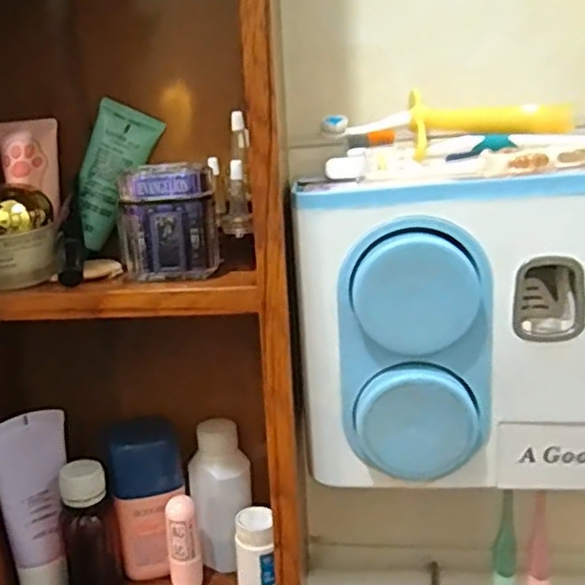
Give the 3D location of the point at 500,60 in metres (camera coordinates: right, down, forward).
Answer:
(0.126, -0.144, 0.447)

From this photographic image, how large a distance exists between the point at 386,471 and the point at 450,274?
4.64 inches

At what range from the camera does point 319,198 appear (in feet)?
1.232

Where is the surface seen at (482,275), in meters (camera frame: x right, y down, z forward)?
(0.098, -0.009, 0.377)

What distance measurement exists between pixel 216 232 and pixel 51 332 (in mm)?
164

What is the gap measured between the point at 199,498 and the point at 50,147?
26.0cm

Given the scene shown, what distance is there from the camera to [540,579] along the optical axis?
441mm

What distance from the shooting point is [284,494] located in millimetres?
399

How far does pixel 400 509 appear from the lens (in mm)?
533

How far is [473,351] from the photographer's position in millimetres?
385

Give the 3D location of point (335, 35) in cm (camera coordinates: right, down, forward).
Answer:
(2.5, -16.5, 44.6)

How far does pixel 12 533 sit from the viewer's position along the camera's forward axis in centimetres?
43.9

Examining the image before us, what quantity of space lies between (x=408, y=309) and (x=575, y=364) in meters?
0.096

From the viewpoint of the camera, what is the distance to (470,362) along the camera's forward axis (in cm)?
38.6

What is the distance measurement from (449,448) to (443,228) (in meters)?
0.121

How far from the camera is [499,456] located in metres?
0.408

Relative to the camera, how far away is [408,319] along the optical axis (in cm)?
37.7

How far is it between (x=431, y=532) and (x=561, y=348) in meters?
0.206
